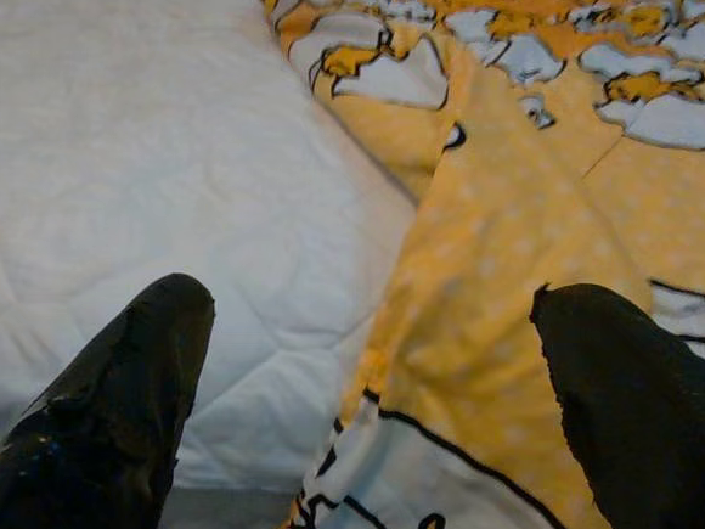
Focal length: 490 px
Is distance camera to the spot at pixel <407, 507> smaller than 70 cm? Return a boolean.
true

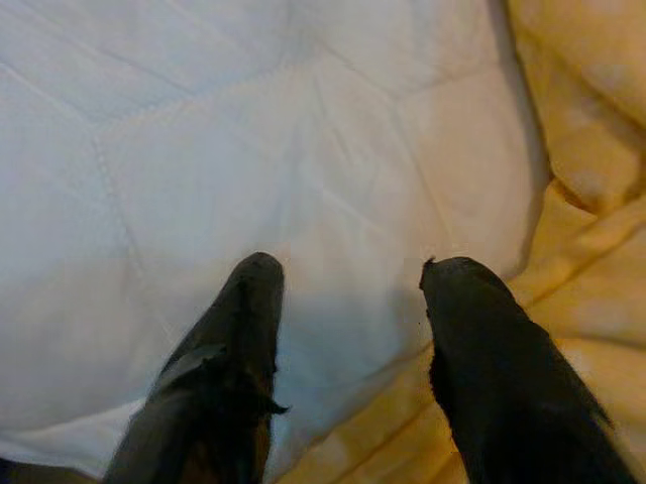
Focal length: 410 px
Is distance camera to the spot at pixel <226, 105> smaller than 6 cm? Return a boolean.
false

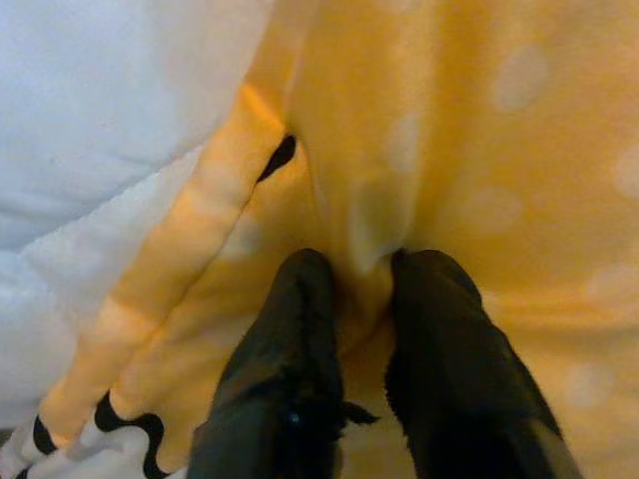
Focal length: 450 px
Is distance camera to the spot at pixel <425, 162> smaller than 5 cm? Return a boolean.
false

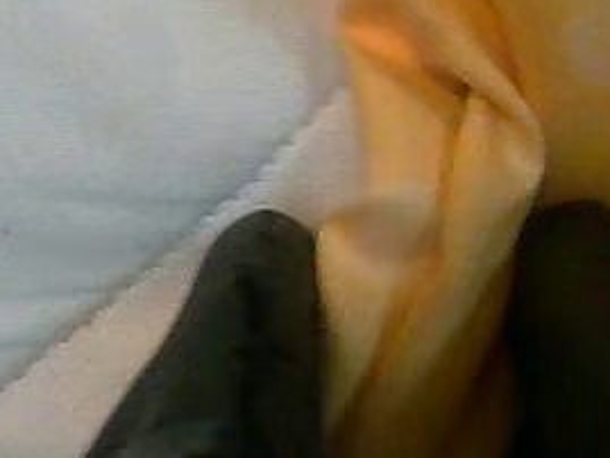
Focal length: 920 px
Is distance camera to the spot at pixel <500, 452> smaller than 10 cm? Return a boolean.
true

